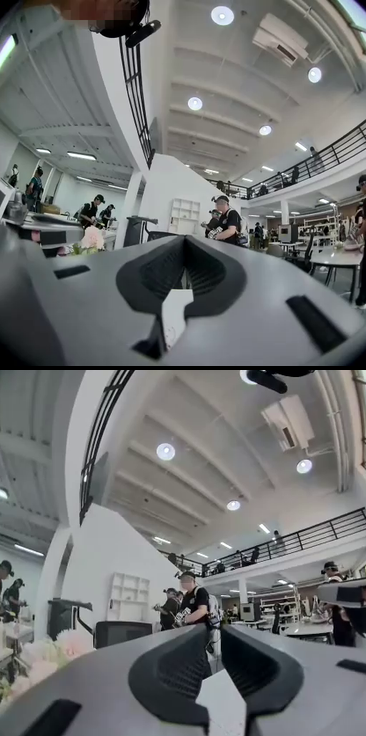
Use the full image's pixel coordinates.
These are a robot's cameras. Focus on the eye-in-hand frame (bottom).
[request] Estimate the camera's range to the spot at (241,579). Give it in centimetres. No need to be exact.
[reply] Its depth is about 567 cm.
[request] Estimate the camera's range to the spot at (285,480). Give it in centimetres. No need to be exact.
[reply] Its depth is about 459 cm.
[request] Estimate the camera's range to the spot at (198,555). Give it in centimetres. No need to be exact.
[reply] Its depth is about 1134 cm.
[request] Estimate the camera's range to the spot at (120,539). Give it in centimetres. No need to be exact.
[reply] Its depth is about 393 cm.
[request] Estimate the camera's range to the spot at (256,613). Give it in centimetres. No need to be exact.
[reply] Its depth is about 291 cm.
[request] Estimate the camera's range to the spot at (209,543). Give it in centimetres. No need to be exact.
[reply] Its depth is about 857 cm.
